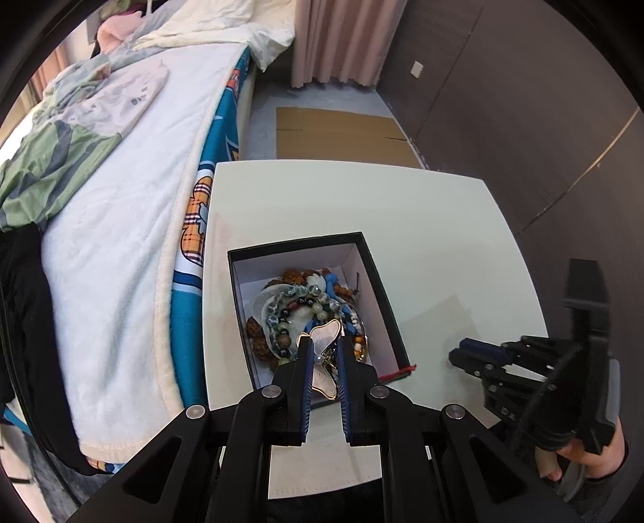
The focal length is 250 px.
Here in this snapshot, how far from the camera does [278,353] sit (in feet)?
0.57

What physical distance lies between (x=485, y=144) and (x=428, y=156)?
37.6cm

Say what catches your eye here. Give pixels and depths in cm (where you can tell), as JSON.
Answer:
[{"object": "dark wall", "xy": [543, 121]}, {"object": "bed", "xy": [129, 225], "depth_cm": 21.6}, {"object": "black open box", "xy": [298, 243], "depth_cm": 18.3}, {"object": "pink curtain", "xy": [342, 40]}]

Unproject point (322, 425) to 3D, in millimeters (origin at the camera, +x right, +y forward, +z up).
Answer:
(-1, 181, -121)

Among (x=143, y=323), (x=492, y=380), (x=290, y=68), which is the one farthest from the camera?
(x=290, y=68)

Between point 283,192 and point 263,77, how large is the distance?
1512 mm

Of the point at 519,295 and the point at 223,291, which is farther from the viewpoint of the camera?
the point at 519,295

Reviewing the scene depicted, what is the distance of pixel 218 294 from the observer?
211 mm

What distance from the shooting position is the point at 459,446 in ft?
0.16

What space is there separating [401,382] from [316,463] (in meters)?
0.11

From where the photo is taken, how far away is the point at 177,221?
9.12 inches

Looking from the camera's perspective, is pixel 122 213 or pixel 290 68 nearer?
pixel 122 213

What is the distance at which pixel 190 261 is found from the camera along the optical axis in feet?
0.73

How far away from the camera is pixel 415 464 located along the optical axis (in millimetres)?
46

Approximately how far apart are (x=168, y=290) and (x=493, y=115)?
103.8 cm

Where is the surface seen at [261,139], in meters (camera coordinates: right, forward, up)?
(-0.279, 0.954, 0.623)

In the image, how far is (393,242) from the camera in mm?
271

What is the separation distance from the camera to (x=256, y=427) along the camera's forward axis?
0.06 m
